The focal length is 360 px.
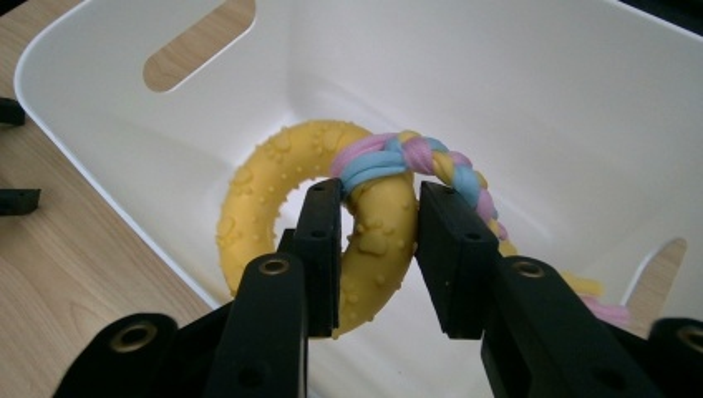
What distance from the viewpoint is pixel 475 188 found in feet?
0.316

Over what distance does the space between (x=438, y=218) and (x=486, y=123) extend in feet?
0.569

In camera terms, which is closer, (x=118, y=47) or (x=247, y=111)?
(x=118, y=47)

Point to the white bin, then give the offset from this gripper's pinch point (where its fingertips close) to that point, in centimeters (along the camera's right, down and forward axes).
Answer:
(514, 92), offset (8.4, -6.7, 9.1)

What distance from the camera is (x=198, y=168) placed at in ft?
0.841

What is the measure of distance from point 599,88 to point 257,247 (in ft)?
0.565

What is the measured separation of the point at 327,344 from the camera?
0.761ft

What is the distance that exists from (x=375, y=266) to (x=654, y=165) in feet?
0.542

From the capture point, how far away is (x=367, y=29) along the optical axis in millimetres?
243

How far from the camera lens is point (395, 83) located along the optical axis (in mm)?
264

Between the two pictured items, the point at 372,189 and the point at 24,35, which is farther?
the point at 24,35

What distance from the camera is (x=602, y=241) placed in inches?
9.16

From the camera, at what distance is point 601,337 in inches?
2.09

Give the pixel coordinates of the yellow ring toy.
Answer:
[274,199]

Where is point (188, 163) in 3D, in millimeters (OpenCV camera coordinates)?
(-111, -24, 246)

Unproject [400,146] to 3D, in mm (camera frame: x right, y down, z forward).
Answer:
(14, -14, 100)

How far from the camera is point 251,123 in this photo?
0.280m

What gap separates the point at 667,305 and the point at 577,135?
0.462 feet

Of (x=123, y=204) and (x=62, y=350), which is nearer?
(x=123, y=204)
